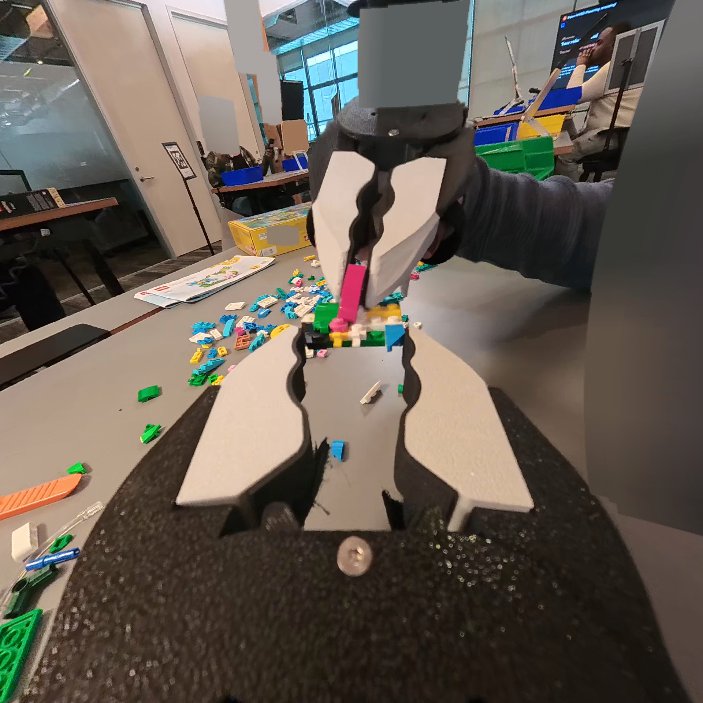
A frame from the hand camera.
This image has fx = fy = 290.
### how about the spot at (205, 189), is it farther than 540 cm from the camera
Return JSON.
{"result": false}

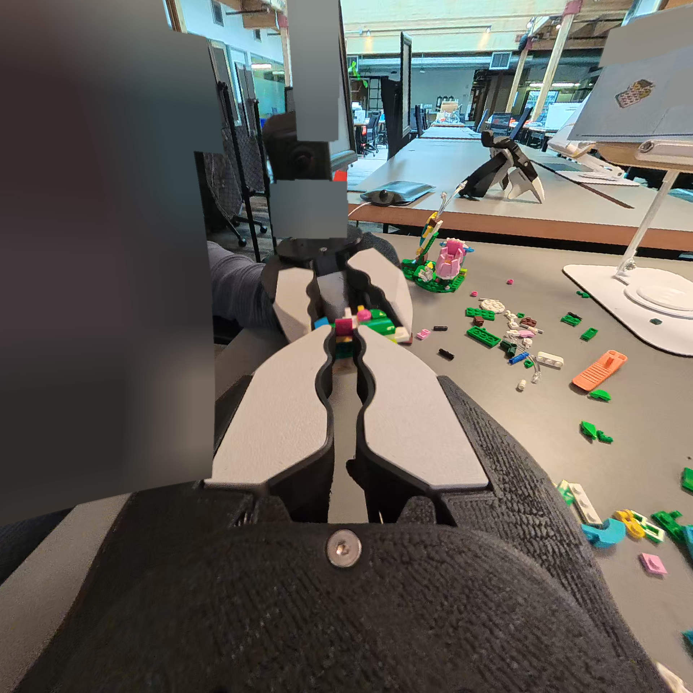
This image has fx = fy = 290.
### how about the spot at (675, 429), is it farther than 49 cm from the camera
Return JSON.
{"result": false}

